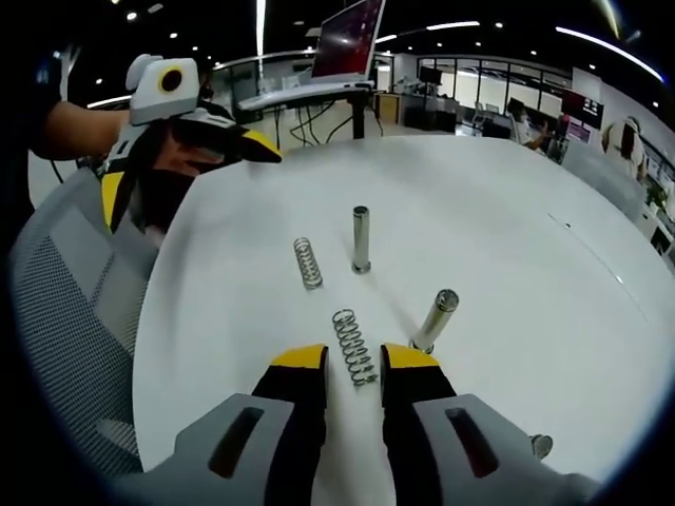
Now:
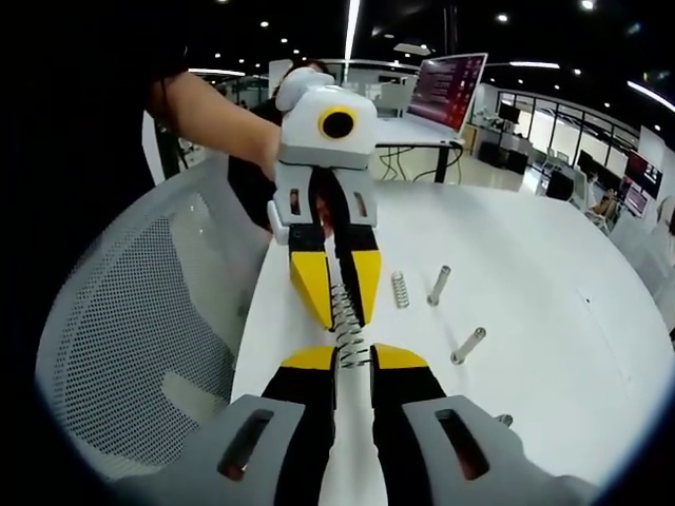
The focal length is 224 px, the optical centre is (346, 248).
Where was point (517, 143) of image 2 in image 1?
[443, 104]
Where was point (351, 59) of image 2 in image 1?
[264, 54]
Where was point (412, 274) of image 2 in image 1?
[327, 237]
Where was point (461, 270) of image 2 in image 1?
[397, 219]
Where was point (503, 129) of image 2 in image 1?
[427, 93]
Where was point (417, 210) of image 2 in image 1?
[330, 167]
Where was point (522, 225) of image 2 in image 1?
[464, 161]
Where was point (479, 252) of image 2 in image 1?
[417, 193]
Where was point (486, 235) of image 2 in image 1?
[422, 176]
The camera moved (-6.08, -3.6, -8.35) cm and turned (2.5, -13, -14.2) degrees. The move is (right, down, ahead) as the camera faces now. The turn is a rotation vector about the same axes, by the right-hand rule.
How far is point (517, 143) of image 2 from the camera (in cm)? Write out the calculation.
In image 1: (443, 104)
Lens distortion: too large to triangulate
Estimated depth ≈ 355.7 cm
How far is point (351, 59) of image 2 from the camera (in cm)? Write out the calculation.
In image 1: (264, 54)
Lens distortion: too large to triangulate
Estimated depth ≈ 402.3 cm
